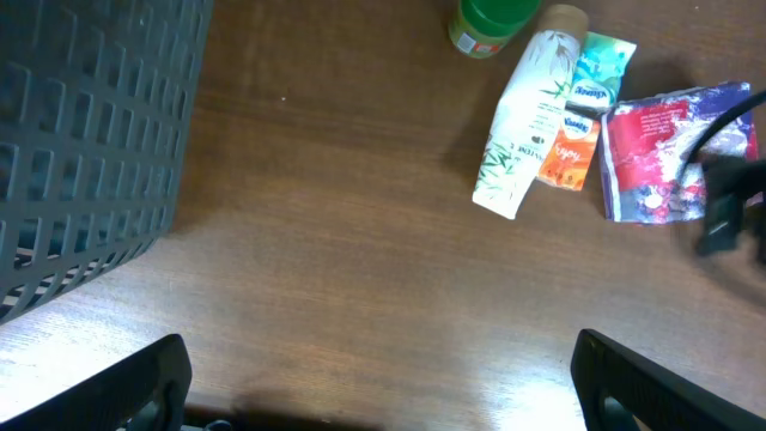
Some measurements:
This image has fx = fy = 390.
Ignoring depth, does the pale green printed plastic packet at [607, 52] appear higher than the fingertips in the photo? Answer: Yes.
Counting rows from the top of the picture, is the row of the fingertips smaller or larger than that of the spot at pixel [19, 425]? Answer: The row number is smaller for the fingertips.
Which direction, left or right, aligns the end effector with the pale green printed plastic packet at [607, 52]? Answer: I'm going with right.
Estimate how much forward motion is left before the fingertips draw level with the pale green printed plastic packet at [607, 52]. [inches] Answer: About 13.9 inches.
